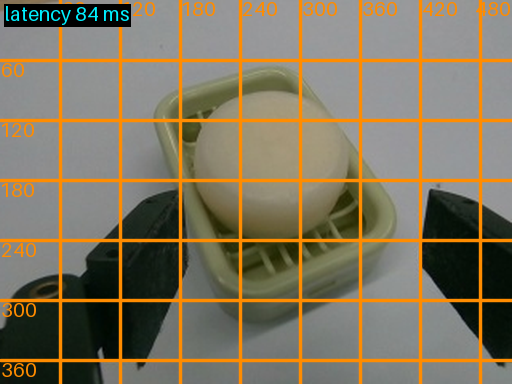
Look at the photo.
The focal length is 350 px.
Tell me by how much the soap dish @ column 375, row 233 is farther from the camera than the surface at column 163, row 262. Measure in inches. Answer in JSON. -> {"answer_in": 2.3}
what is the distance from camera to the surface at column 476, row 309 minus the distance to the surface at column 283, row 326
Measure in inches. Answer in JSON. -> {"answer_in": -3.0}
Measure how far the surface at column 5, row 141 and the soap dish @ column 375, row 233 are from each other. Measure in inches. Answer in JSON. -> {"answer_in": 8.5}
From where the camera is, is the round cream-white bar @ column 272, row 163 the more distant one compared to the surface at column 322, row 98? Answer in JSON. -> {"answer": false}
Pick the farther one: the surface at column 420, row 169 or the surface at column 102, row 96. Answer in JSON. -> {"answer": "surface at column 102, row 96"}
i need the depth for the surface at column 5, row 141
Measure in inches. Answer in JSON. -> {"answer_in": 8.2}
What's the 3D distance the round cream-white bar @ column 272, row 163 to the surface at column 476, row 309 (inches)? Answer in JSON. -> {"answer_in": 3.4}
